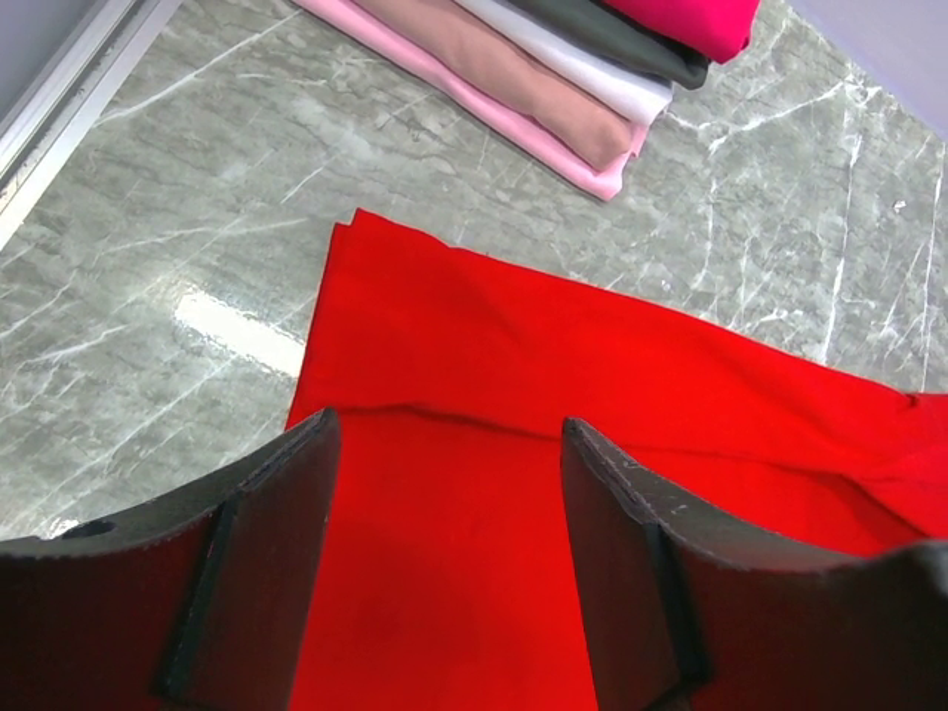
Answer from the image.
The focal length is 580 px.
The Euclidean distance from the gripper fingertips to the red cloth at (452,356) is 0.177 m.
